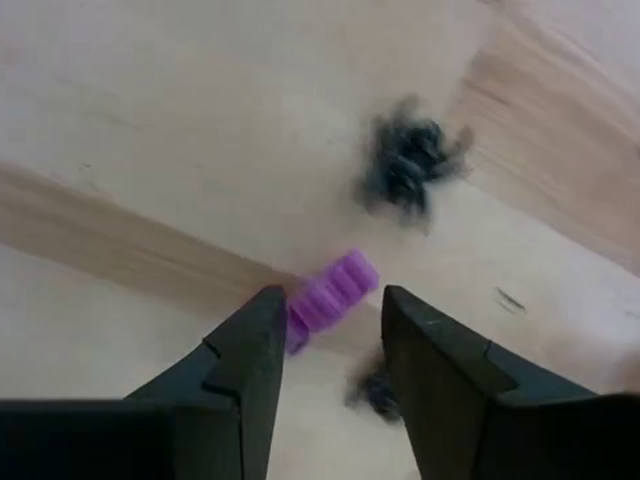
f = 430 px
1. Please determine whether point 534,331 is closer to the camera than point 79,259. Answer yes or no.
no
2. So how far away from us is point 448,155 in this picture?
11.9cm
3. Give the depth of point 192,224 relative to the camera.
11.0cm
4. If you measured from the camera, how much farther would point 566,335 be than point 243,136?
4.5cm
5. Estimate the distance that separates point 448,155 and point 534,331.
7.1cm
